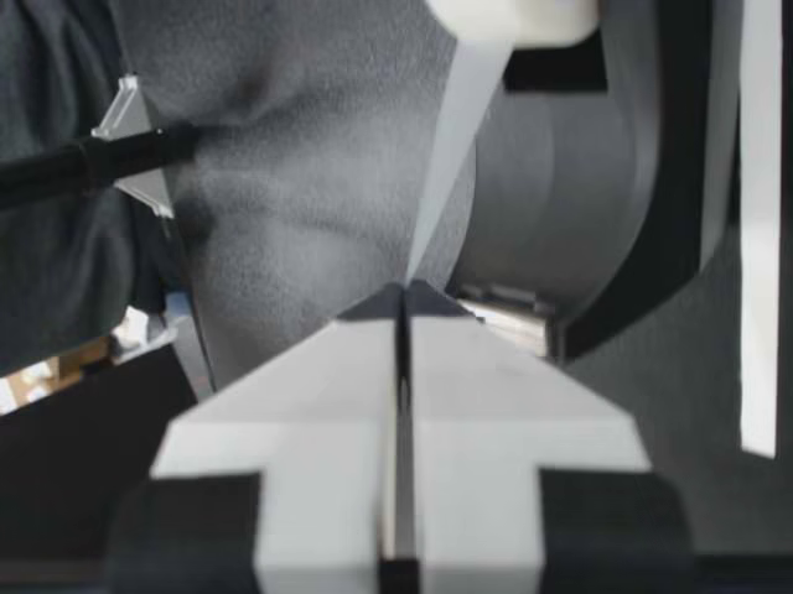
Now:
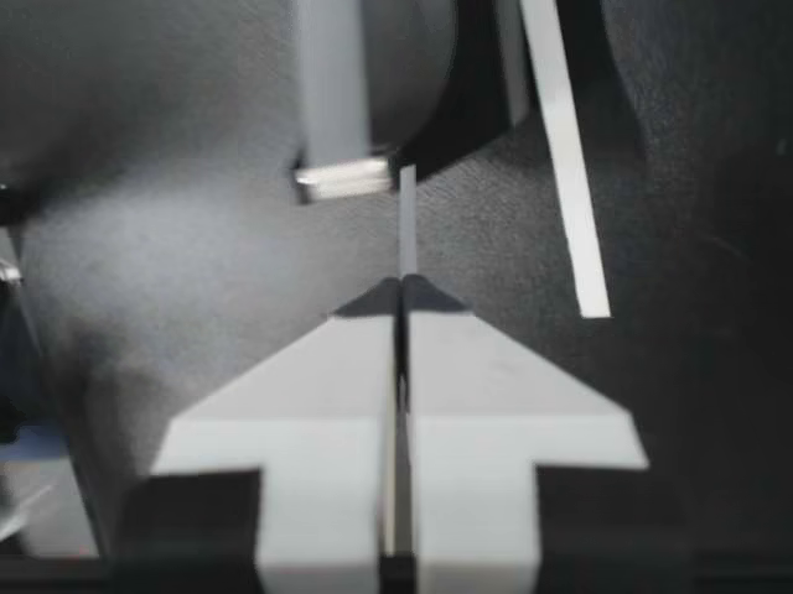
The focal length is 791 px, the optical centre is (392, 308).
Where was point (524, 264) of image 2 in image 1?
[683, 375]
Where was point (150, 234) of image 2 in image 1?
[296, 217]
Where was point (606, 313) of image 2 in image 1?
[765, 452]
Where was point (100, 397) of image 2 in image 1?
[240, 343]
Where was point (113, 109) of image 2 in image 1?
[268, 87]
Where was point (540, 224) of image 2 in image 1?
[709, 344]
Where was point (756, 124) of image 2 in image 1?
out of view
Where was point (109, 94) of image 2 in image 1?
[265, 72]
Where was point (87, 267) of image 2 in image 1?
[234, 227]
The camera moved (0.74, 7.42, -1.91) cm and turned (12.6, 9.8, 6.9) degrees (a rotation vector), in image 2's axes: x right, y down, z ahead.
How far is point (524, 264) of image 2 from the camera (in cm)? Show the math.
In image 1: (683, 375)
Lens distortion: small
With the camera's turn undone = (683, 375) rotated by (-12.6, -9.8, -6.9) degrees = (561, 521)
Parallax in y = 521 - 264 = 257 px
Pixels from centre = 521 - 308 = 213 px
Depth = (focal length * move down - pixels from centre * move ahead) / parallax = (791 * 7.42 - 213 * (-1.91)) / 257 = (5869.22 - (-406.83)) / 257 = 6276.05 / 257 = 24.4 cm
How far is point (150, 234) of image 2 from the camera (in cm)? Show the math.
In image 1: (296, 217)
Lens distortion: small
With the camera's turn undone = (296, 217) rotated by (-12.6, -9.8, -6.9) degrees = (154, 413)
Parallax in y = 413 - 234 = 179 px
Pixels from centre = 413 - 308 = 105 px
Depth = (focal length * move down - pixels from centre * move ahead) / parallax = (791 * 7.42 - 105 * (-1.91)) / 179 = (5869.22 - (-200.55)) / 179 = 6069.77 / 179 = 33.9 cm
